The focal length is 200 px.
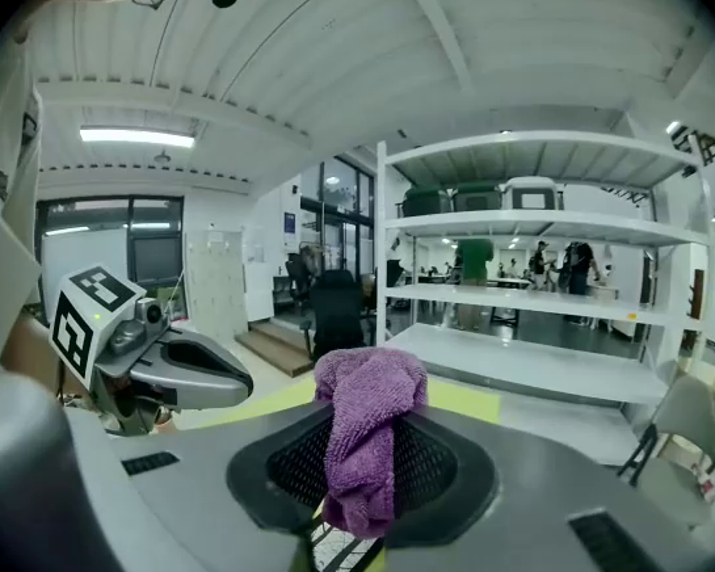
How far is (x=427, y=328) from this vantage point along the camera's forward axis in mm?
1609

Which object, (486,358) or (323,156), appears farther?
(323,156)

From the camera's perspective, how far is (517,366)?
2.964ft

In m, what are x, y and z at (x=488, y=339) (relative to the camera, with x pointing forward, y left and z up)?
(1.328, -1.014, -0.397)

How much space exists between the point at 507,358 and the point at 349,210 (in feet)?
21.039

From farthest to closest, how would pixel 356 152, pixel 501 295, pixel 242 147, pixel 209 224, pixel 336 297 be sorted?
1. pixel 356 152
2. pixel 209 224
3. pixel 242 147
4. pixel 336 297
5. pixel 501 295

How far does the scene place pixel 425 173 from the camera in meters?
1.328

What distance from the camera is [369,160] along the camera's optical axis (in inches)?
250.46

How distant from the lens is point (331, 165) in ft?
19.082

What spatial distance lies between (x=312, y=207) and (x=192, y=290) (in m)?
3.785

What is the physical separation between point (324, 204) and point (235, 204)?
8.774 feet

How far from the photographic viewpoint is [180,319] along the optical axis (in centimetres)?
280.3

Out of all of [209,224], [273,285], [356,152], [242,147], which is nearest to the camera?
[242,147]

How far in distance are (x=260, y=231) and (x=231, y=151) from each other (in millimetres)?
1703

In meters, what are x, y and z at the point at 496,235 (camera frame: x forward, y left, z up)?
(1.305, -1.041, 0.399)

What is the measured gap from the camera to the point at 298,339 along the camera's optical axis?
9.497ft

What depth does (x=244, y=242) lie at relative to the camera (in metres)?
3.540

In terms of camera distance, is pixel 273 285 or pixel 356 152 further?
pixel 356 152

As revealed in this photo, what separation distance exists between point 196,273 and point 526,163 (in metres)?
4.189

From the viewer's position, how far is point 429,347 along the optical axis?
4.091 ft

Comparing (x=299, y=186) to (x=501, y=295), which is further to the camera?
(x=299, y=186)

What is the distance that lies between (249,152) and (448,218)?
3.245 m

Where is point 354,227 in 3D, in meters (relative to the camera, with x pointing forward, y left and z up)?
(6.727, 0.094, 2.003)
